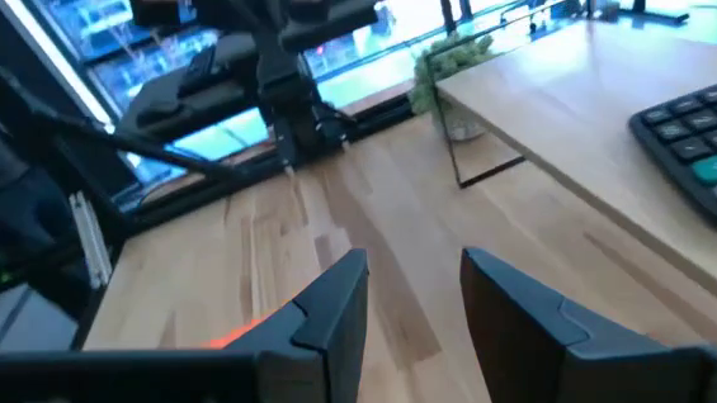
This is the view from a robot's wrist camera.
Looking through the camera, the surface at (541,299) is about 72 mm away.
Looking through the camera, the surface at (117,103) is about 3268 mm away.
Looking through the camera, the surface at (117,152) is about 774 mm away.
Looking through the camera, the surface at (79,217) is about 666 mm away.
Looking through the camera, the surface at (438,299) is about 411 mm away.
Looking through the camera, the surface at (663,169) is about 238 mm away.
